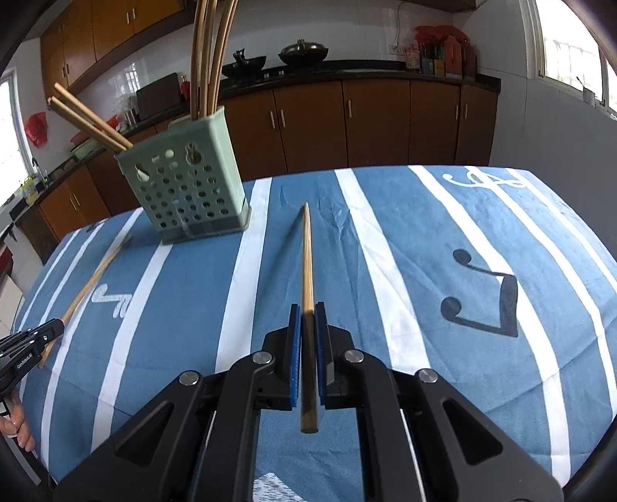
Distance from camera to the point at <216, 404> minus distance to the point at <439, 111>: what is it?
-1079 millimeters

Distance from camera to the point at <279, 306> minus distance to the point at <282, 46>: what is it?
-1063 millimeters

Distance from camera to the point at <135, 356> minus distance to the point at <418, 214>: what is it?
-106 millimeters

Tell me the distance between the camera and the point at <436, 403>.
52 millimeters

